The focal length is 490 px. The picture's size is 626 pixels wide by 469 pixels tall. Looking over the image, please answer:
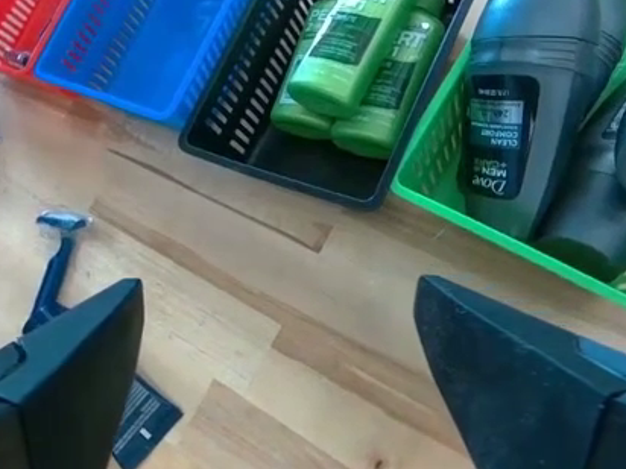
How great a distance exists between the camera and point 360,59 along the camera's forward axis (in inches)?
9.46

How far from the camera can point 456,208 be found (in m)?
0.263

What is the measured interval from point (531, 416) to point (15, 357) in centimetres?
7.4

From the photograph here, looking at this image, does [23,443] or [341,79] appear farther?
[341,79]

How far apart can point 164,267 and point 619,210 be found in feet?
0.742

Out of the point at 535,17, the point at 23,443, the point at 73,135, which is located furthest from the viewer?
the point at 73,135

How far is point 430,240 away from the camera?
0.265 meters

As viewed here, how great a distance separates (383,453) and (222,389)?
0.288 ft

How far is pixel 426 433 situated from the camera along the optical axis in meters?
0.243

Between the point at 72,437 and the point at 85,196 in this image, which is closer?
the point at 72,437

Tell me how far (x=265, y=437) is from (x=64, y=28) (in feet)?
0.878

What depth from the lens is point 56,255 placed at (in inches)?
11.96

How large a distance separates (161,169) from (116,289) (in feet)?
0.757

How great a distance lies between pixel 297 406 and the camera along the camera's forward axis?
25.8cm

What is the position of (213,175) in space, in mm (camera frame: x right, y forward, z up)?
(-62, 302, 37)

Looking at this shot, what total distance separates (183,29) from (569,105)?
0.244 meters

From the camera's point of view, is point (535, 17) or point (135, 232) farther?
point (135, 232)

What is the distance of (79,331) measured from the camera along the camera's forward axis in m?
0.074

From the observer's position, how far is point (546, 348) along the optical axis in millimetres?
77

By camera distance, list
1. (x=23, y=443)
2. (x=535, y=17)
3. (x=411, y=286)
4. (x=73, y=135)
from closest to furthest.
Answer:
(x=23, y=443), (x=535, y=17), (x=411, y=286), (x=73, y=135)

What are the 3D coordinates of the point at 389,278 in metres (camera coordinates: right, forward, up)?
(0.039, 0.265, -0.023)

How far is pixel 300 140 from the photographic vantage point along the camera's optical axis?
29.1cm

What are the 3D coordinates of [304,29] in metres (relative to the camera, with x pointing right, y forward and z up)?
(-0.005, 0.280, 0.117)
